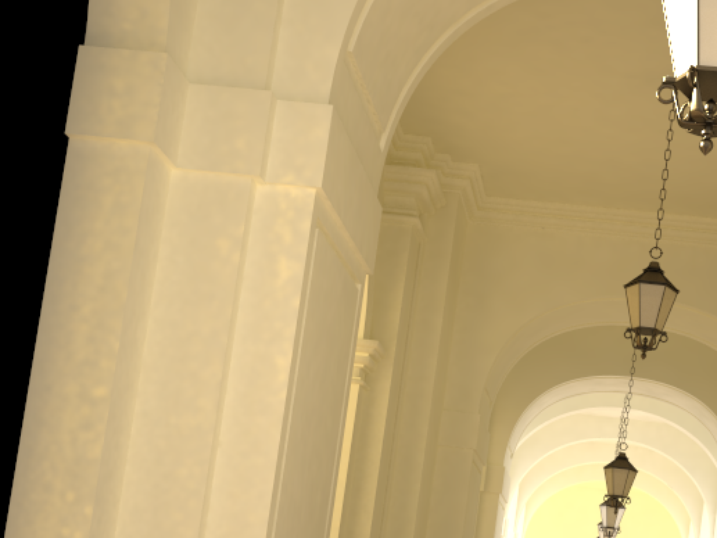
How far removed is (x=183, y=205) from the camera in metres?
6.26

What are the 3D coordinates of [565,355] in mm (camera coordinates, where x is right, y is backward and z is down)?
(3216, -18934, 1312)

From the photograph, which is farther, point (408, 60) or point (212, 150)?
point (408, 60)

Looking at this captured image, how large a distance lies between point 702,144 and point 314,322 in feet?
8.61

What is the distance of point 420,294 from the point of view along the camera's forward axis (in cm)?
1389

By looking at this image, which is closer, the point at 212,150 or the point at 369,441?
the point at 212,150

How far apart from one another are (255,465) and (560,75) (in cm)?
669

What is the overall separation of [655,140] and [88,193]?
309 inches

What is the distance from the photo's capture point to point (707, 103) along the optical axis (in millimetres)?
4390

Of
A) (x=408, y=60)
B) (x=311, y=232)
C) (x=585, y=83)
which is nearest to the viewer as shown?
(x=311, y=232)

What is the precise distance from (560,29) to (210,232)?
216 inches

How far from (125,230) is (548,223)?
9.47m

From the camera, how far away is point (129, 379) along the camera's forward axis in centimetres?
593

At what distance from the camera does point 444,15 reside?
7589mm

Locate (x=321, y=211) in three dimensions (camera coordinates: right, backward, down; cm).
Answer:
(-18, -640, -28)

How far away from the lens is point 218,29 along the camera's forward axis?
6.50m

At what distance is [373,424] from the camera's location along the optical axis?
12749 millimetres

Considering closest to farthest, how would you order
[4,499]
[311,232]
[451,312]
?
[4,499] < [311,232] < [451,312]

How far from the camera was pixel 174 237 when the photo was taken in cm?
622

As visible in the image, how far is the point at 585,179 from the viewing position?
546 inches

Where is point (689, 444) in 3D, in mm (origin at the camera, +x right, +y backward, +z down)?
(7520, -26953, 3879)

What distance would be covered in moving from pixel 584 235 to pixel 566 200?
1.64 feet

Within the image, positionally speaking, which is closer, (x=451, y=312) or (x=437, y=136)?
(x=437, y=136)
